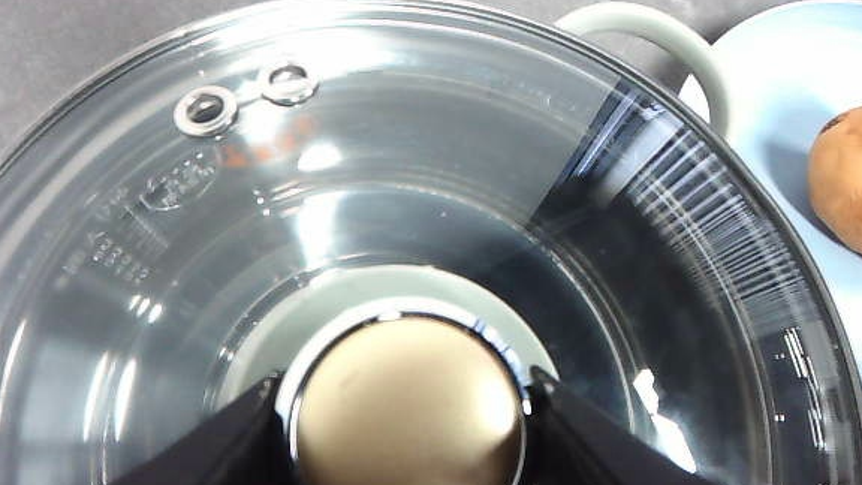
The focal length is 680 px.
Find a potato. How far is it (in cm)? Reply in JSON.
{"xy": [847, 180], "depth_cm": 30.2}
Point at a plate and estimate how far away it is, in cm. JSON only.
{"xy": [792, 75], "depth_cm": 35.9}
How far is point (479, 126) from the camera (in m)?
0.21
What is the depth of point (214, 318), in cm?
20.7
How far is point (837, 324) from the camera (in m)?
0.18
